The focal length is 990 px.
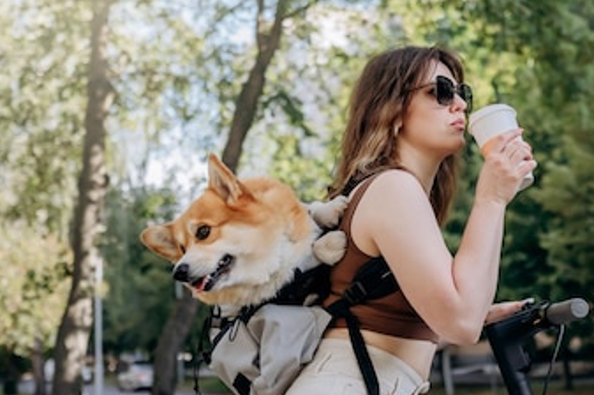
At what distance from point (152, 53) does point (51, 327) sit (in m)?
12.7

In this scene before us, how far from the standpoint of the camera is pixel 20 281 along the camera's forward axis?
24292 millimetres

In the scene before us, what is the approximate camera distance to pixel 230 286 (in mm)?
2063

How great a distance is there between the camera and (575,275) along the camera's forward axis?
83.0 ft

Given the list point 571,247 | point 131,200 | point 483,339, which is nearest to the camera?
point 483,339

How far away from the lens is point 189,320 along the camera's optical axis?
1313 cm

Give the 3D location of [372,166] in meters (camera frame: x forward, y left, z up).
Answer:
(2.10, -0.16, 0.07)

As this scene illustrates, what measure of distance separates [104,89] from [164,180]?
2.30 m

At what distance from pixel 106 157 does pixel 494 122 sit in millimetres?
13479

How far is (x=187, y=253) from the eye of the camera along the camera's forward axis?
2068 mm

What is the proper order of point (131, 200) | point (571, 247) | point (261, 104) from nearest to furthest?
1. point (261, 104)
2. point (131, 200)
3. point (571, 247)

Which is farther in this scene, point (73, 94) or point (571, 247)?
point (571, 247)

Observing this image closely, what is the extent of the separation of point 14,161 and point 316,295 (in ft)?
47.8

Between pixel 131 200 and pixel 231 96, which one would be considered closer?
pixel 231 96

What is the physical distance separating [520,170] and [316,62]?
40.9ft

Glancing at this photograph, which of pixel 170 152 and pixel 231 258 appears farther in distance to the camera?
pixel 170 152

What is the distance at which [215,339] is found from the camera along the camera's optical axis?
218 centimetres

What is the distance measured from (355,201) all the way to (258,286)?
268mm

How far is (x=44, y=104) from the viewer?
15516 mm

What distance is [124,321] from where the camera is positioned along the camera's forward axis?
57981 mm

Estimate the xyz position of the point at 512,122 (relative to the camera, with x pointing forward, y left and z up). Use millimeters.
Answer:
(1963, -432, 151)

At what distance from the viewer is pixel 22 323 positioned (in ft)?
82.6

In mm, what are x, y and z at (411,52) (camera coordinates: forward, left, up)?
(2245, -261, 332)
